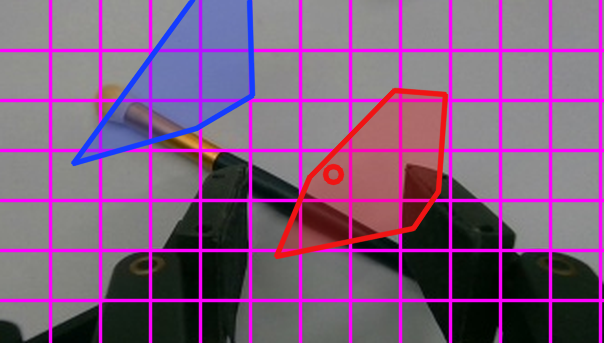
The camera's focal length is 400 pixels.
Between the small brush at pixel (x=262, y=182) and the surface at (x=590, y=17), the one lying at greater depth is the surface at (x=590, y=17).
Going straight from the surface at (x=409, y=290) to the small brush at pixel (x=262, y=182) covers 0.05 m.
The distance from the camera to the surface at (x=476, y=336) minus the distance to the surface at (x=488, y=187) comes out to -0.05 m.
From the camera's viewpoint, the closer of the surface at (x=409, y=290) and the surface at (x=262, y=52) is the surface at (x=409, y=290).
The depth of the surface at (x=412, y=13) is 0.16 m.
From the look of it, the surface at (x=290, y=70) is 0.15 m from the camera.
